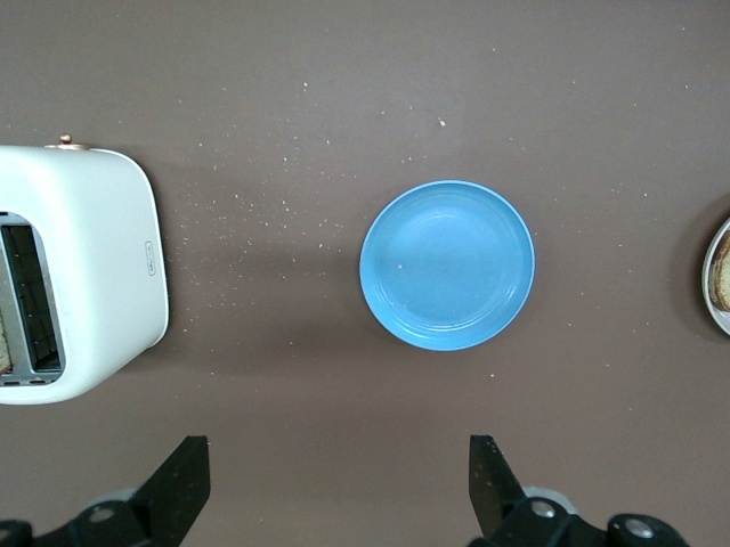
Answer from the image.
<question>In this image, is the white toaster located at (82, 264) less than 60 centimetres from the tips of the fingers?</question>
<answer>Yes</answer>
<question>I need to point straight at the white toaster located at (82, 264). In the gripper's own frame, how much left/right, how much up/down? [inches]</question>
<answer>The gripper should go 9.0 inches to the left and 2.2 inches up.</answer>
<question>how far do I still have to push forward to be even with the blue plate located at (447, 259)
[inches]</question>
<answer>Close to 14.1 inches.</answer>
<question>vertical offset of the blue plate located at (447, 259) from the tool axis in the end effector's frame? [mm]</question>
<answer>The up/down offset of the blue plate located at (447, 259) from the tool axis, in the gripper's own frame, is 53 millimetres up.</answer>
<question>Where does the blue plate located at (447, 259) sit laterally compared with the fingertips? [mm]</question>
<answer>102 millimetres to the right or so.</answer>
